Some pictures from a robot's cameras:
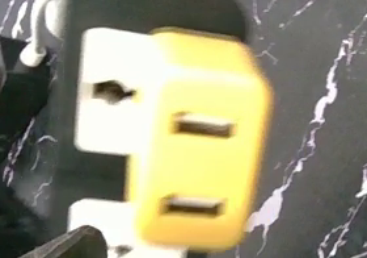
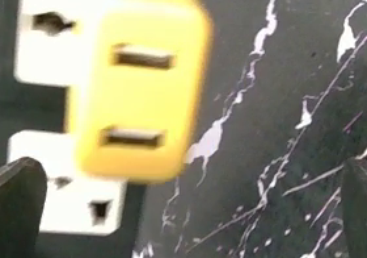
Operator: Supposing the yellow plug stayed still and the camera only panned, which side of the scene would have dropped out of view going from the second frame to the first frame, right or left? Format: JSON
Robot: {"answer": "right"}
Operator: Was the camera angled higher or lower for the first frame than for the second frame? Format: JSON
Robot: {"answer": "higher"}
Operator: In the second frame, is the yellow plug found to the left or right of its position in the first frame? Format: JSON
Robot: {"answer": "left"}
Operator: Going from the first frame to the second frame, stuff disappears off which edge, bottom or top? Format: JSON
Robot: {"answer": "top"}
